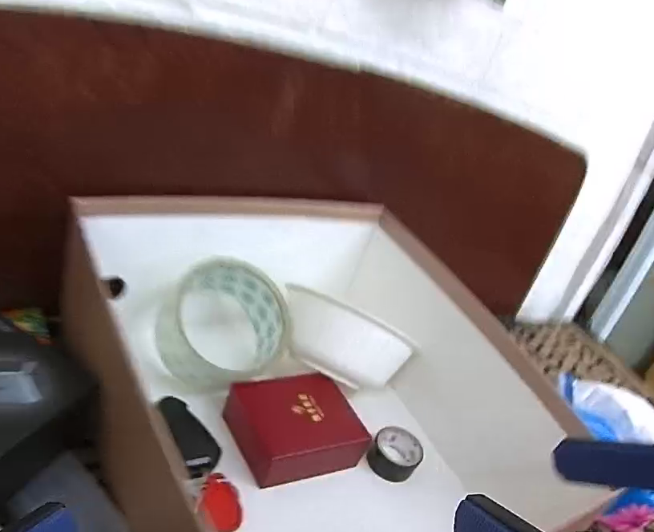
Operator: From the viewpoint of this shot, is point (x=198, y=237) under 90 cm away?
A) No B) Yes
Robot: B
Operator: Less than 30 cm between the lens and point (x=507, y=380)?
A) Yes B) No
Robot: B
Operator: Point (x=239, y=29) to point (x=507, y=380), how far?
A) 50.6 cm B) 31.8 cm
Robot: B
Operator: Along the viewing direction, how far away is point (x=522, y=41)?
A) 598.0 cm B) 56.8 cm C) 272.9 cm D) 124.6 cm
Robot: B
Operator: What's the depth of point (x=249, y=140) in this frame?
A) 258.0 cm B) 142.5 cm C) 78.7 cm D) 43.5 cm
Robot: D
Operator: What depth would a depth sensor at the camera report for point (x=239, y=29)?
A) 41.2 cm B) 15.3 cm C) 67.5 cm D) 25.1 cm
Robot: A
